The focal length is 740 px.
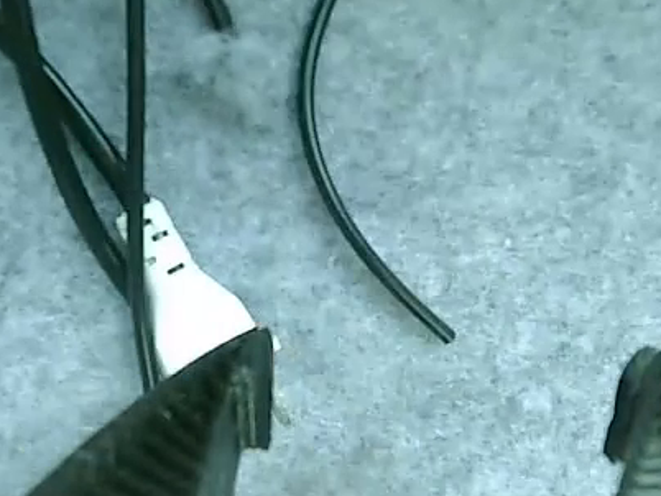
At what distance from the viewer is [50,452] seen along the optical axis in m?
0.160

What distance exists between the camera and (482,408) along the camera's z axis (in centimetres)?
17.1

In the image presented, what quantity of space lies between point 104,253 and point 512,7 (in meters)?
0.100

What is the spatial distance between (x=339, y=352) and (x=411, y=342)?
1.6 cm

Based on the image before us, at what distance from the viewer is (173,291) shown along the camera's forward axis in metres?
0.152

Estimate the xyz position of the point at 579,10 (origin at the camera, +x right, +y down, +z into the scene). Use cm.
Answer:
(5.4, -5.1, 15.9)

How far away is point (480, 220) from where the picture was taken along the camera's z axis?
0.535 ft

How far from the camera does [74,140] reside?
14.8 centimetres

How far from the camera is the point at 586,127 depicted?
16.4cm

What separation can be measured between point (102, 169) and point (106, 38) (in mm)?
26

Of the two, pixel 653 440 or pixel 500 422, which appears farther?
pixel 500 422

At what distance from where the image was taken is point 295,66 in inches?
5.97

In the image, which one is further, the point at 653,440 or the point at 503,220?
the point at 503,220

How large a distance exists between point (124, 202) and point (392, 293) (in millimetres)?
59

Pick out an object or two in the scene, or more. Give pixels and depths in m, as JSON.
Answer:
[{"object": "white plug", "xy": [178, 299], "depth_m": 0.152}, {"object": "grey mat", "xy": [609, 71], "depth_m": 0.162}]

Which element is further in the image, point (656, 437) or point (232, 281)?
point (232, 281)

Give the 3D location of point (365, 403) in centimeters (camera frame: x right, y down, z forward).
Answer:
(0.8, 3.4, 16.5)

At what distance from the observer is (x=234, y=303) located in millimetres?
157
